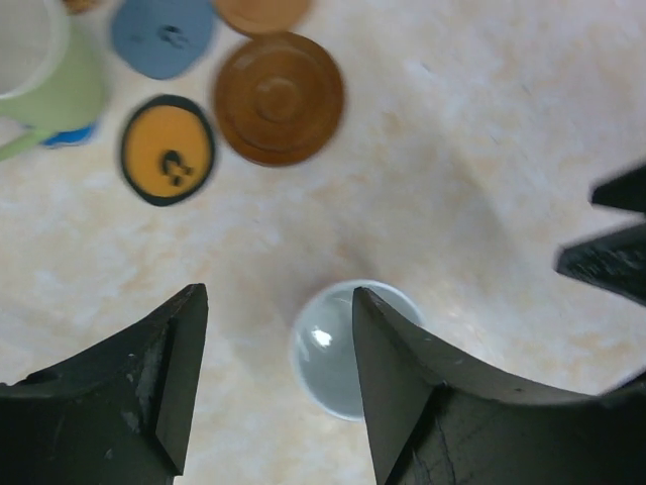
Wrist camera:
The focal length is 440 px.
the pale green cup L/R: left
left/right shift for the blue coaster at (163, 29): 95 millimetres left
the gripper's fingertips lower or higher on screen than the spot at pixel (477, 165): lower
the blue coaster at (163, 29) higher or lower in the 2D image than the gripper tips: higher
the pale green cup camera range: 297 millimetres
